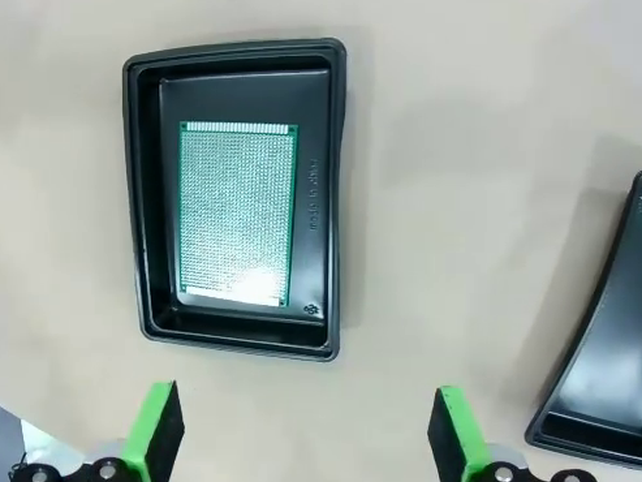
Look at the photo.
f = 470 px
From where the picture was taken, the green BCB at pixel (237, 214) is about 300 mm away.
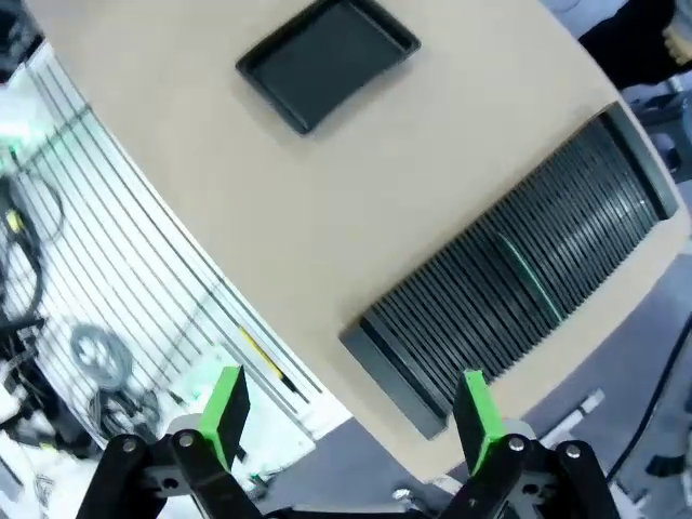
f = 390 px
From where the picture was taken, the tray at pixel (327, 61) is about 444 mm away.
